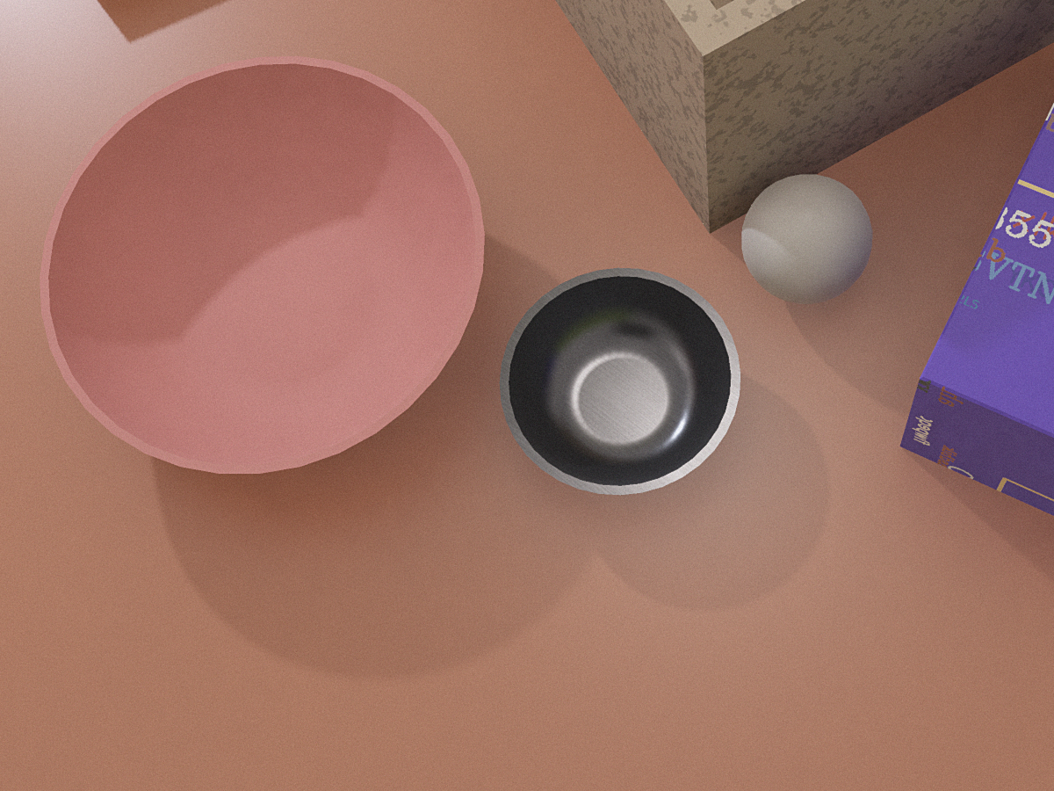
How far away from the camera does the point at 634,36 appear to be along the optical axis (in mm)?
550

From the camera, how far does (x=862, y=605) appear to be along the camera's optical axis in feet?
1.805

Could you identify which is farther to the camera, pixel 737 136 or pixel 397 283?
pixel 397 283

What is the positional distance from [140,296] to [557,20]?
0.181 meters

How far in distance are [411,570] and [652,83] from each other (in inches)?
7.01

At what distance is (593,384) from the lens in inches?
22.87

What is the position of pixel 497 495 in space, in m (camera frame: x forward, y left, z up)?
(0.576, 0.010, -0.033)

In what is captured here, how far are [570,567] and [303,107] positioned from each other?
0.186m

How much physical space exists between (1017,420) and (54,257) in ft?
1.033

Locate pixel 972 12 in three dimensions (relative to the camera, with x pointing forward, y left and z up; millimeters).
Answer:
(552, -143, 122)

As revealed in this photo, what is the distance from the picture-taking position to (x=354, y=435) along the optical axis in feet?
1.783

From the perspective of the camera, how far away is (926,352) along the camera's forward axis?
0.575 meters

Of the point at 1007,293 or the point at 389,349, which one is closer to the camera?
the point at 1007,293

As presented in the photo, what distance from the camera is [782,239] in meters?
0.552

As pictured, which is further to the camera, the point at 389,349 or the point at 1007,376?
the point at 389,349

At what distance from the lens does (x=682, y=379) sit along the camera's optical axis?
1.894 ft

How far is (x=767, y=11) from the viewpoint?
488 mm
